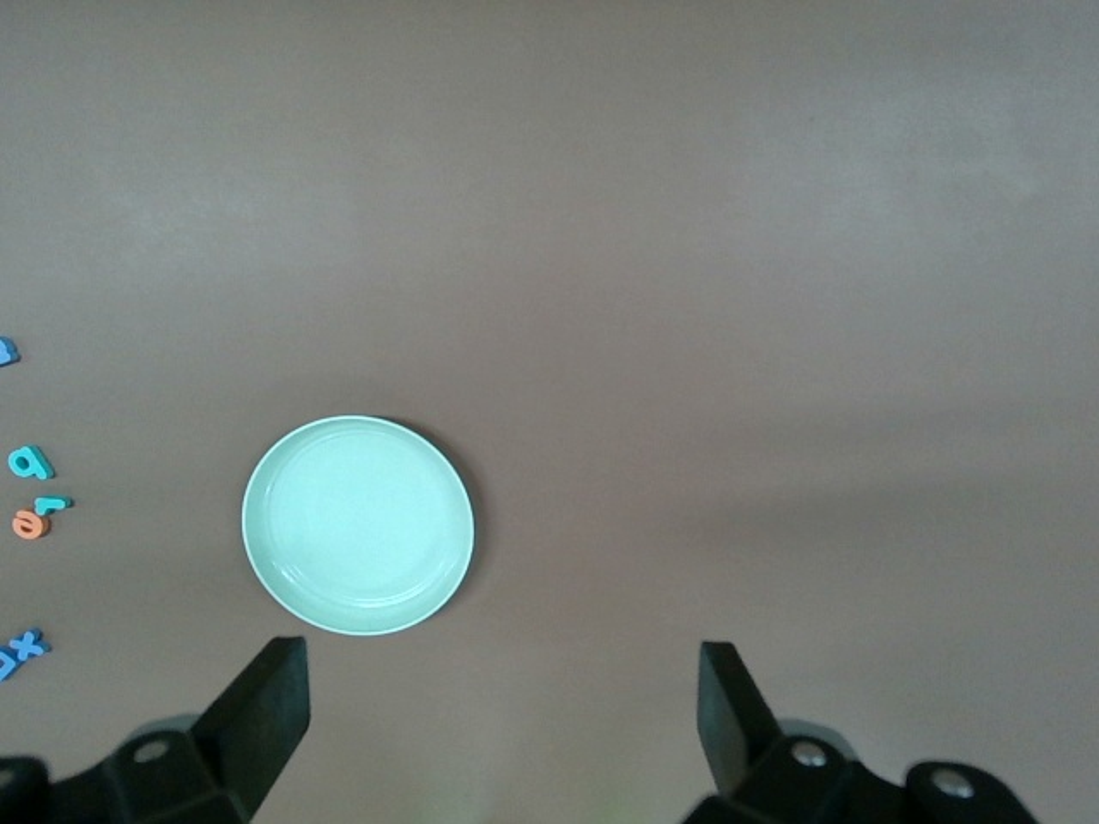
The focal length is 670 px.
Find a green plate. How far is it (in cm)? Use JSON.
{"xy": [359, 522], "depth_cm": 58.6}
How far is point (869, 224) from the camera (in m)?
0.56
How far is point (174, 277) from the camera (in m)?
0.55
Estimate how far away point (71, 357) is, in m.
0.56
